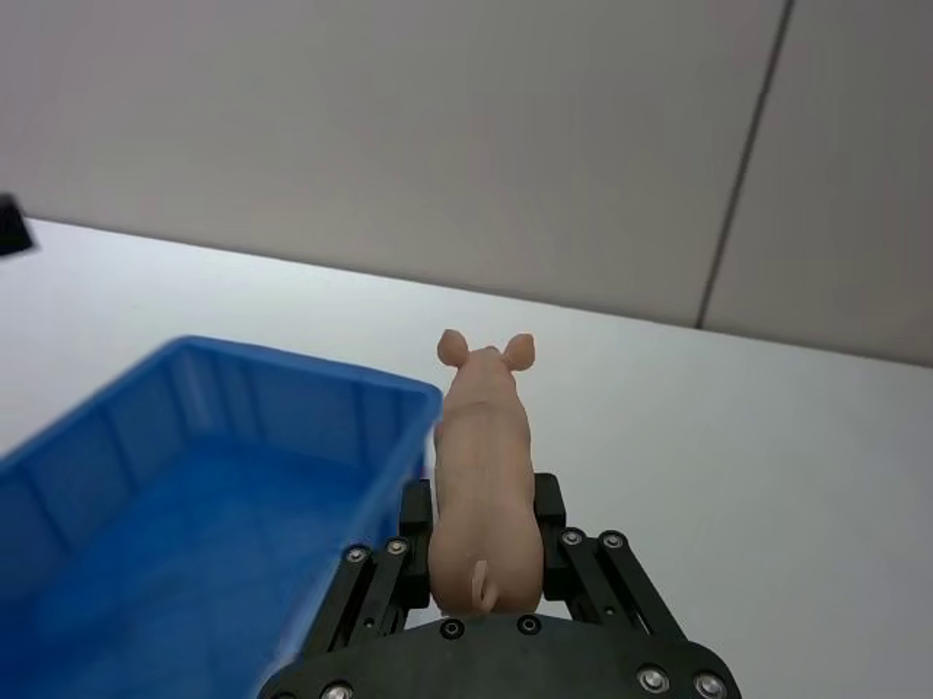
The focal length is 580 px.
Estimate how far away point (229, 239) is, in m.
0.644
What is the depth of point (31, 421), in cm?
39.8
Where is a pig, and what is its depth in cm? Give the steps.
Location: (481, 453)
Endpoints: (433, 473), (532, 473)
Size in the image = 532 − 433 = 99 px
Physical size ≈ 2.6 cm
Depth = focal length × physical size ÷ size in the image = 580 × 2.6 ÷ 99 = 15.2 cm
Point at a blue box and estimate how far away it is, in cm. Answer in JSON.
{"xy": [220, 382], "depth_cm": 36.0}
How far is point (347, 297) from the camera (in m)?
0.560
